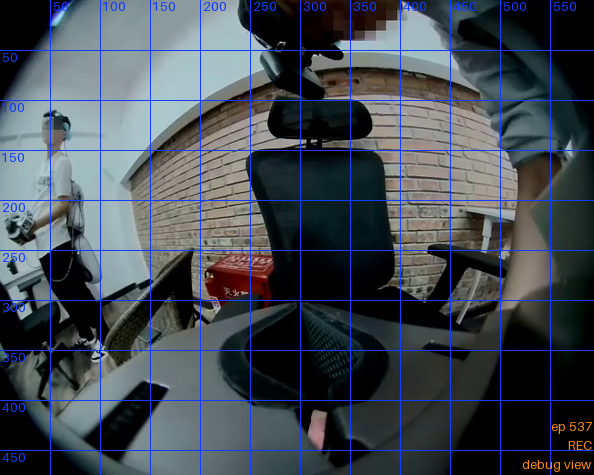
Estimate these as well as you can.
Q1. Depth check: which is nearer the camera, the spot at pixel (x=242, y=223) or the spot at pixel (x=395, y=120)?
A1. spot at pixel (x=395, y=120)

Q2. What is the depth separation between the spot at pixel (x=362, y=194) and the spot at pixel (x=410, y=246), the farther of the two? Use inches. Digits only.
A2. 3.4

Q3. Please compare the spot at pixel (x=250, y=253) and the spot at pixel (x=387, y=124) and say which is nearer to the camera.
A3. spot at pixel (x=387, y=124)

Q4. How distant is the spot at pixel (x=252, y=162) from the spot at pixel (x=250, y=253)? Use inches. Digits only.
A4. 21.7

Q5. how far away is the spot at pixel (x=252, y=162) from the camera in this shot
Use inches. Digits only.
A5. 17.3

